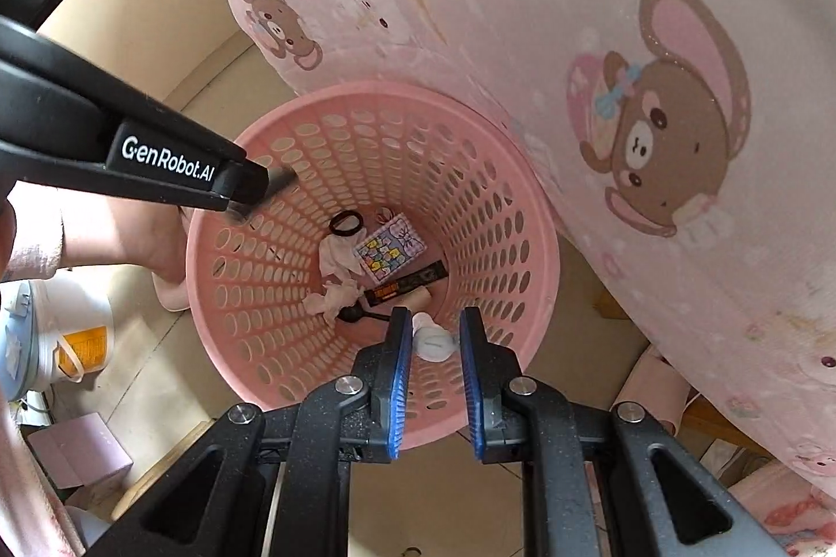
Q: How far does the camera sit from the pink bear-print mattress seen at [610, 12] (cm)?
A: ~5.9 cm.
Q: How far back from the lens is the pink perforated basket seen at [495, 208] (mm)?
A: ~276 mm.
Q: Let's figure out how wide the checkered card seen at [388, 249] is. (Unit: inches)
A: ~2.9 in.
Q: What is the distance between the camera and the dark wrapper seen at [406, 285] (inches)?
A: ~16.1 in.
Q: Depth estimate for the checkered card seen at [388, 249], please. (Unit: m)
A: ~0.401 m.
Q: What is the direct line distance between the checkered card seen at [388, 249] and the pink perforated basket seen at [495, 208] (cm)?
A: ~16.5 cm.
